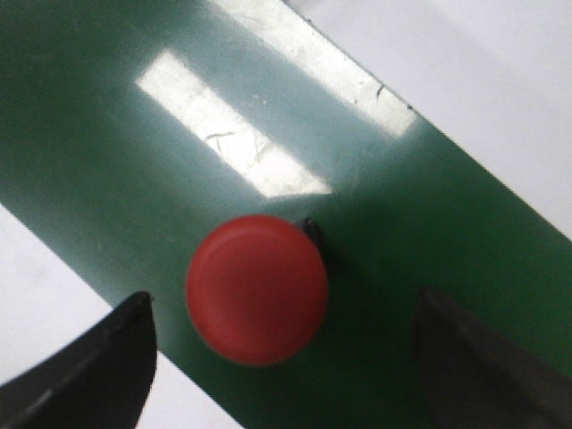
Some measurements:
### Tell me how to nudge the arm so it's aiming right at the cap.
0.9 cm to the left, 1.3 cm up.

